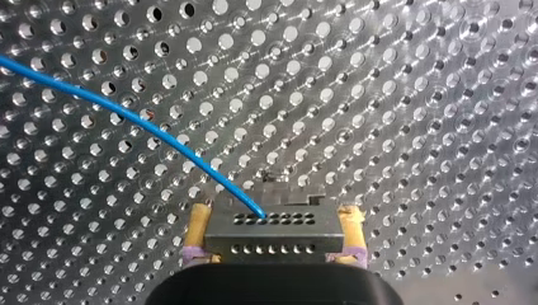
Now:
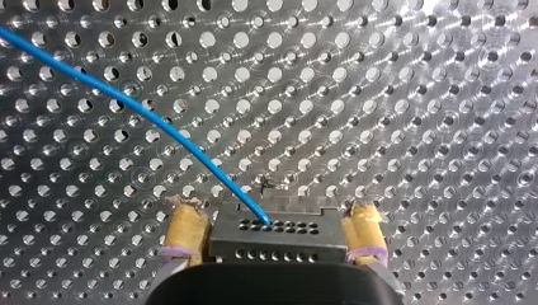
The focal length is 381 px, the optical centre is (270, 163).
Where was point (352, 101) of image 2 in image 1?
[339, 88]
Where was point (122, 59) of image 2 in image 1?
[116, 73]
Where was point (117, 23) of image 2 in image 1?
[107, 40]
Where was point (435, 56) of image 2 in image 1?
[416, 34]
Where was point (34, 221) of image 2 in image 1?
[55, 235]
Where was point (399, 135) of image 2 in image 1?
[390, 116]
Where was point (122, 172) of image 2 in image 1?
[130, 180]
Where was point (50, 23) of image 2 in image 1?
[45, 47]
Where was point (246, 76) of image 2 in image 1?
[235, 76]
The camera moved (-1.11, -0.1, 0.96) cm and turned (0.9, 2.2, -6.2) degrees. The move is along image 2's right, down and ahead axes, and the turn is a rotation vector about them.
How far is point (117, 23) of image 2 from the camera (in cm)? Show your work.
Match in image 1: (107, 40)
Lens distortion: small
With the camera's turn undone = (107, 40) rotated by (-0.9, -2.2, 6.2) degrees = (105, 27)
Disparity in x = 105 - 117 = -12 px
Pixels from centre = 105 - 270 = -165 px
Depth = (focal length * move right - pixels from centre * move ahead) / disparity = (381 * (-1.11) - (-165) * 0.96) / (-12) = (-422.91 - (-158.4)) / (-12) = -264.51 / (-12) = 22.0 cm
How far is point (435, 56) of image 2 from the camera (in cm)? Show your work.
Match in image 1: (416, 34)
Lens distortion: small
With the camera's turn undone = (416, 34) rotated by (-0.9, -2.2, 6.2) degrees = (411, 58)
Disparity in x = 411 - 435 = -24 px
Pixels from centre = 411 - 270 = 141 px
Depth = (focal length * move right - pixels from centre * move ahead) / disparity = (381 * (-1.11) - 141 * 0.96) / (-24) = (-422.91 - 135.36) / (-24) = -558.27 / (-24) = 23.3 cm
